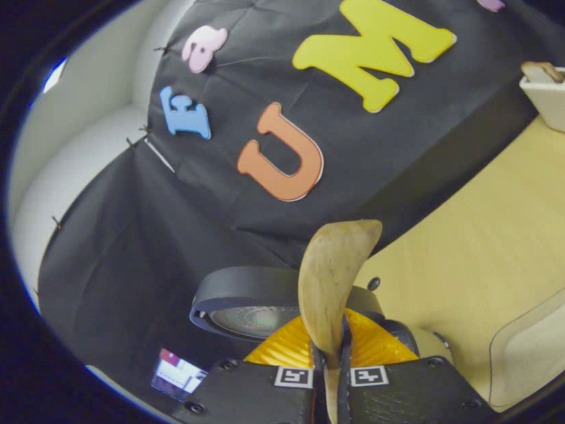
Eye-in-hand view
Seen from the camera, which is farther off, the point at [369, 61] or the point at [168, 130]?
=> point at [168, 130]
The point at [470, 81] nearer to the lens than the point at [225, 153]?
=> yes
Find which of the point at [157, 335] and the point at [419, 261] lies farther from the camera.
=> point at [157, 335]
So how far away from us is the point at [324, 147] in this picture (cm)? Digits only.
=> 65.8
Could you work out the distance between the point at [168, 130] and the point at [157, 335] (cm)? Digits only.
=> 126.4
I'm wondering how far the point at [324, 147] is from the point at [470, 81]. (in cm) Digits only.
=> 49.6
